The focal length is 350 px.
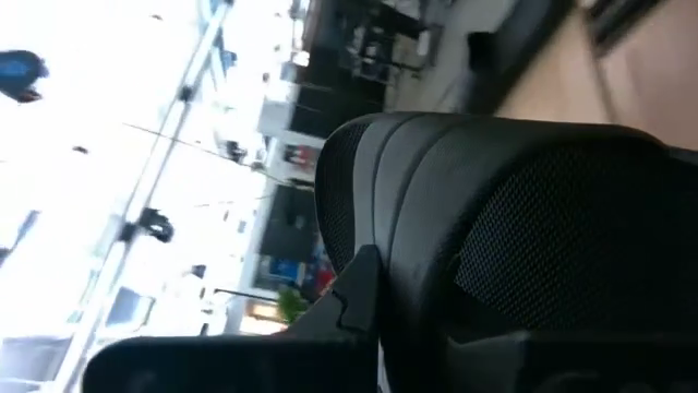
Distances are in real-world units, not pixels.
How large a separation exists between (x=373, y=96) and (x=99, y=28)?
145.01 inches

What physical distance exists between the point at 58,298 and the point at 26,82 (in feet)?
4.704

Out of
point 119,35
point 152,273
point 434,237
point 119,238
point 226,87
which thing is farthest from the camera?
point 226,87

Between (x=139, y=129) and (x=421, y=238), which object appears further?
(x=139, y=129)

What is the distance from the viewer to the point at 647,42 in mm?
459

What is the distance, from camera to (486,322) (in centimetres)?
6.2

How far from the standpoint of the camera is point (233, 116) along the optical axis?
4768 mm

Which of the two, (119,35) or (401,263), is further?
(119,35)

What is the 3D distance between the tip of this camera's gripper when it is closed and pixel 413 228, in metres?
0.027

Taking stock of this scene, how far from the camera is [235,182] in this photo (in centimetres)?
411.0

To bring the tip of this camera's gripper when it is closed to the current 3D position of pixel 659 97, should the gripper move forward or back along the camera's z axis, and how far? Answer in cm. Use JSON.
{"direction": "forward", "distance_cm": 31.8}

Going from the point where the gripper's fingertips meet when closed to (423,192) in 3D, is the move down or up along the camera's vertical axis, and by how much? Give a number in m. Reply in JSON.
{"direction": "up", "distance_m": 0.021}

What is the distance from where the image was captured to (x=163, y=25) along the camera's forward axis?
11.535ft

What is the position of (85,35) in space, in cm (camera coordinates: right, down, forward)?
(-210.6, -130.0, 276.2)

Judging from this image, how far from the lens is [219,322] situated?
3.762 meters

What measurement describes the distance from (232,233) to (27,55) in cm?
235.7

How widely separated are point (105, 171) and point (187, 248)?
3.718ft

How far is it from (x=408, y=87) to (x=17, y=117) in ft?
13.873

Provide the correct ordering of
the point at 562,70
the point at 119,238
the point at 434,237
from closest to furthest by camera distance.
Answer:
1. the point at 434,237
2. the point at 562,70
3. the point at 119,238

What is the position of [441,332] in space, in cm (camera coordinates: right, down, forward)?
(1.5, 2.3, 6.0)

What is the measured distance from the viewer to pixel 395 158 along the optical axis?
0.105m

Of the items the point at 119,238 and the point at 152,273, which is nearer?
the point at 119,238

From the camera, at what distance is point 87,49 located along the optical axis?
2.815 meters

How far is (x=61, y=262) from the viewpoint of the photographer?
7.923 feet

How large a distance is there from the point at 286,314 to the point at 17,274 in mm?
1763

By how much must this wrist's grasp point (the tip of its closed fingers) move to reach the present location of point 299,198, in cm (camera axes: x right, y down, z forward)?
(-49.9, -3.7, 317.6)

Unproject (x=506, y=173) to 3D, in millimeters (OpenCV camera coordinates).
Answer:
(31, -5, 71)
